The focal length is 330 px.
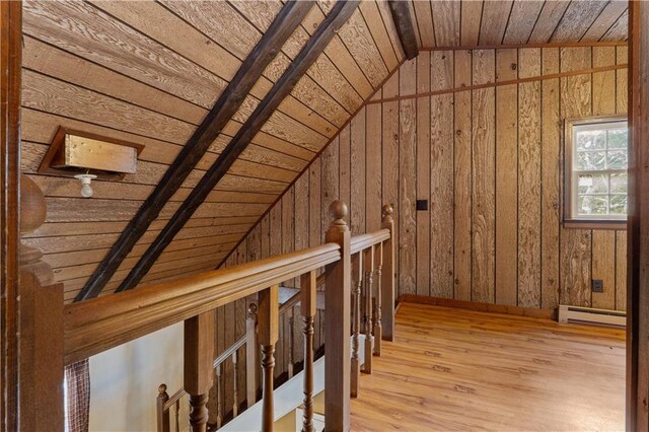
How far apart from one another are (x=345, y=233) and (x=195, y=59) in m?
1.09

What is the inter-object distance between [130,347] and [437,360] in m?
2.82

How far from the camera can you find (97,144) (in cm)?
154

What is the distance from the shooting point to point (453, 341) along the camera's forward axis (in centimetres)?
224

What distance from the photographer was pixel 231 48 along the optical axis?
1638 millimetres

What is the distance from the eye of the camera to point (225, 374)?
12.3 feet

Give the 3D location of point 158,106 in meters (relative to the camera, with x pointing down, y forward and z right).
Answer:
(-0.54, 1.62, -0.82)

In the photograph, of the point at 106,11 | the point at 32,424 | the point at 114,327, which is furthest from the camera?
the point at 106,11

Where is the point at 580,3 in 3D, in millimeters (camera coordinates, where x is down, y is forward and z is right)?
(-1302, 2016, 1569)

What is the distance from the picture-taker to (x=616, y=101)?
2.45 m

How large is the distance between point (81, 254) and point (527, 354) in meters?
2.89

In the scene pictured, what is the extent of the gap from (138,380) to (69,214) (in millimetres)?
2165

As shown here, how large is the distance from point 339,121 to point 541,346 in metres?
2.33

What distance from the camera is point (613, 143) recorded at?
2504 mm

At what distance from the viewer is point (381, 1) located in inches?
83.5

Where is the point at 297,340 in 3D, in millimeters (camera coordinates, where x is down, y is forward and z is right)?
(1288, 3410, -279)

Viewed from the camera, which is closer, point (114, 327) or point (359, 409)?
point (114, 327)

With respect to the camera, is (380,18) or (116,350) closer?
(380,18)

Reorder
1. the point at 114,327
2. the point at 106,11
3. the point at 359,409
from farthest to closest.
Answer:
1. the point at 359,409
2. the point at 106,11
3. the point at 114,327

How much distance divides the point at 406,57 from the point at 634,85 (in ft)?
8.88

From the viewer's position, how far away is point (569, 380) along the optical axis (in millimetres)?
1771

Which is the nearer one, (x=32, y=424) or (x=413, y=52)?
(x=32, y=424)

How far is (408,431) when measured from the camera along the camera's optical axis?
1.41 m
